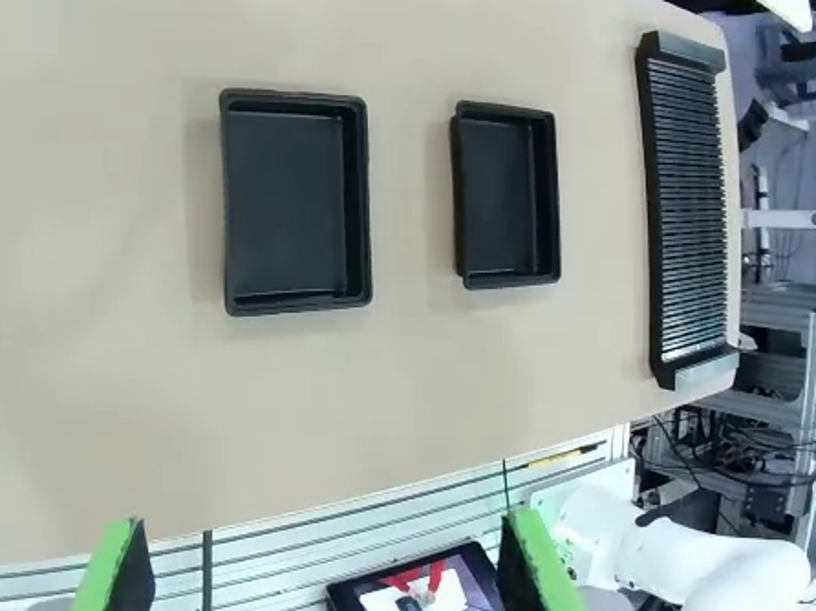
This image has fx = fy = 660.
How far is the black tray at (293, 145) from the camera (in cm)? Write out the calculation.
Physical size ~ 18.9 cm
Edge pixels: (293, 94), (299, 309)
Size in the image = sqrt((299 - 293)**2 + (309 - 94)**2) = 215 px
Depth = focal length * physical size / size in the image = 660 * 18.9 / 215 = 58.0 cm
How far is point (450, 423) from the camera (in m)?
0.694
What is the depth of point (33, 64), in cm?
47.2
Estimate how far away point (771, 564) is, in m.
0.662
